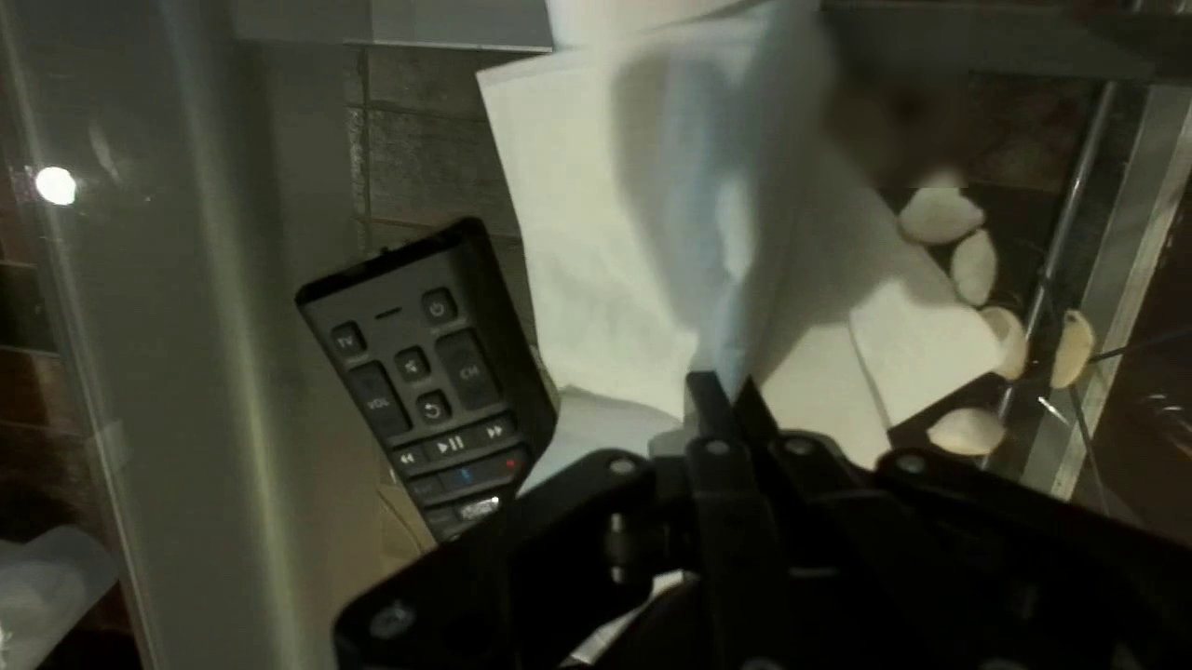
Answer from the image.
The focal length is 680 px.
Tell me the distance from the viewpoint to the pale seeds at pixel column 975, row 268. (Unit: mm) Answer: 193 millimetres
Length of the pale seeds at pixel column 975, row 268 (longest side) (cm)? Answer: 2.1 centimetres
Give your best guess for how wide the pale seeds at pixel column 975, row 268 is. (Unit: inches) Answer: 0.6 inches
